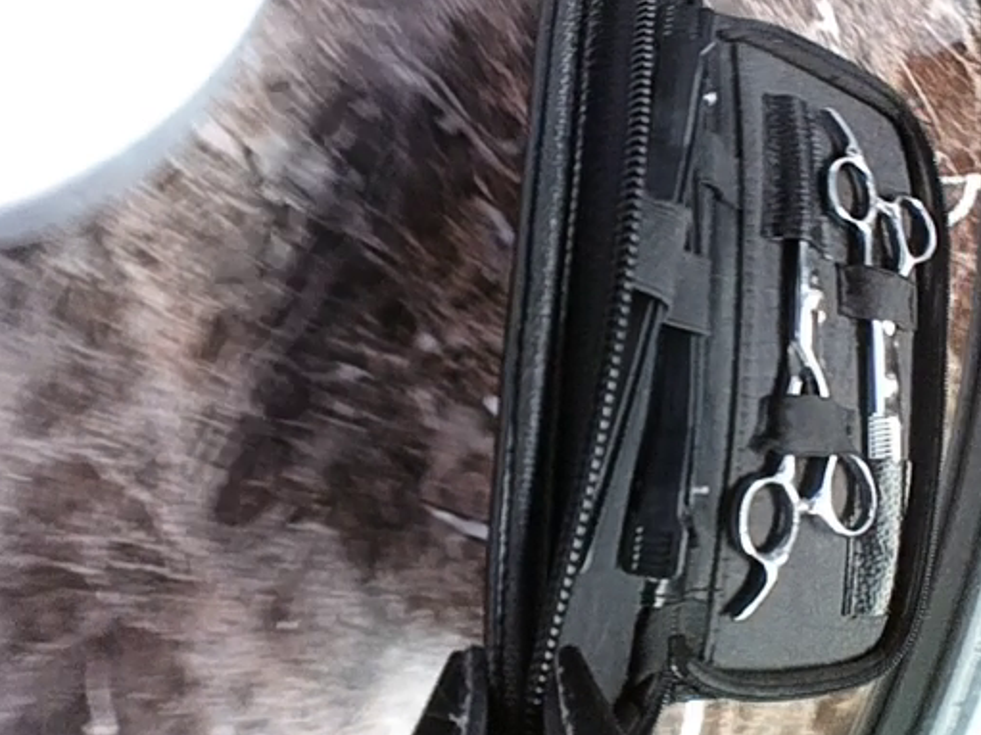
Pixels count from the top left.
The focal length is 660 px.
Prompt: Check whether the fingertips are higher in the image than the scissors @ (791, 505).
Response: No.

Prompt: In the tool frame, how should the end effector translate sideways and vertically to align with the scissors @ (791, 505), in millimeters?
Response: Right: 79 millimeters and down: 28 millimeters.

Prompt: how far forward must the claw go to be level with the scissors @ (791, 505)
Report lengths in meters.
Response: About 0.071 meters.

